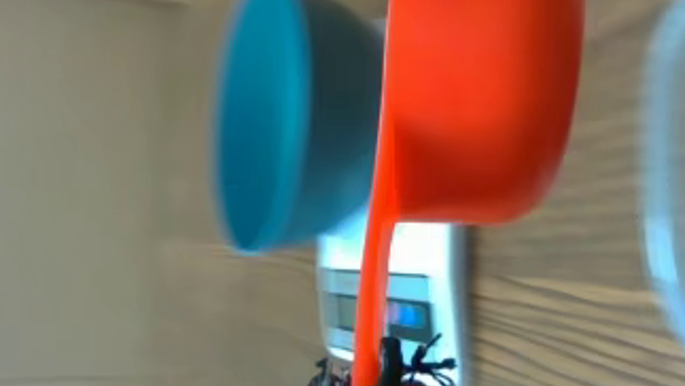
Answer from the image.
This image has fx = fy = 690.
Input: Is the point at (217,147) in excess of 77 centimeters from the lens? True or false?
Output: false
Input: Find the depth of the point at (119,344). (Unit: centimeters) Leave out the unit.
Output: 113.8
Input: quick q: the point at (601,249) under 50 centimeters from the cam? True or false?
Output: true
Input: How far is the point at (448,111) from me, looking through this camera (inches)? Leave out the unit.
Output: 3.9
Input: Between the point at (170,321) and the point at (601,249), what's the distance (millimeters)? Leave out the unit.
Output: 829
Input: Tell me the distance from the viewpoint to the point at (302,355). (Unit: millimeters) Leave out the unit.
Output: 584
